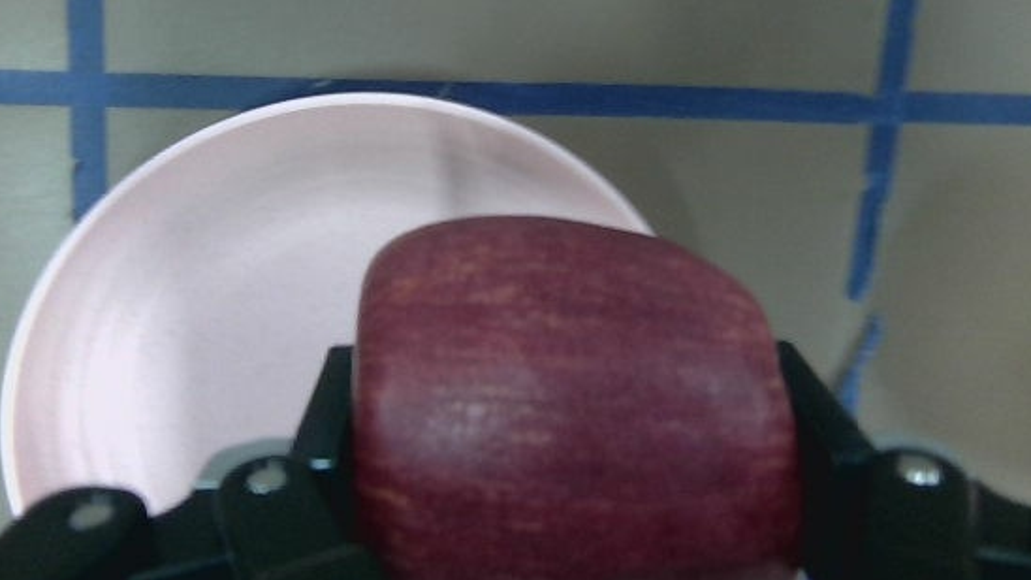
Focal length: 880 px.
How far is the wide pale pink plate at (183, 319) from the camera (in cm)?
23.9
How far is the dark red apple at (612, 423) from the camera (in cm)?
12.7
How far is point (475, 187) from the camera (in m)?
0.258
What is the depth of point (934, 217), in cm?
28.6
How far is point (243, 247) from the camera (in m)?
0.259
